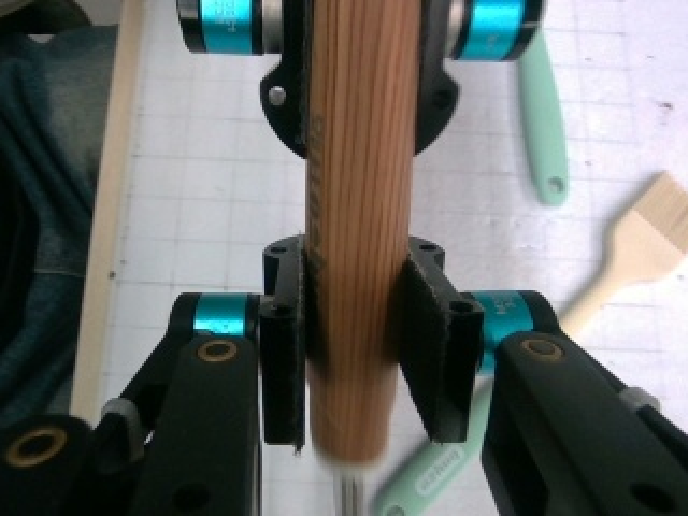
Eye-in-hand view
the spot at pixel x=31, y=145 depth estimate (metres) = 0.285
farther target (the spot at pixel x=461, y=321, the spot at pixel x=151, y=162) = spot at pixel x=151, y=162
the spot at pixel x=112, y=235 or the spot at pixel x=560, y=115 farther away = spot at pixel x=560, y=115
